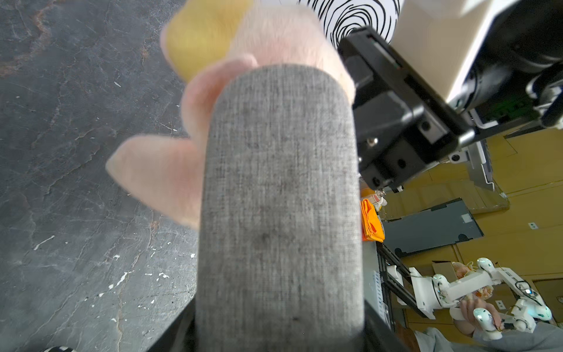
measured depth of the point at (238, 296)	6.5 cm
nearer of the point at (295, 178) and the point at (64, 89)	the point at (295, 178)
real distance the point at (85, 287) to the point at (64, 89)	21.5 cm
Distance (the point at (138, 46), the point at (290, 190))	41.0 cm
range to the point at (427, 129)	11.7 cm
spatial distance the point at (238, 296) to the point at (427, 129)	13.1 cm
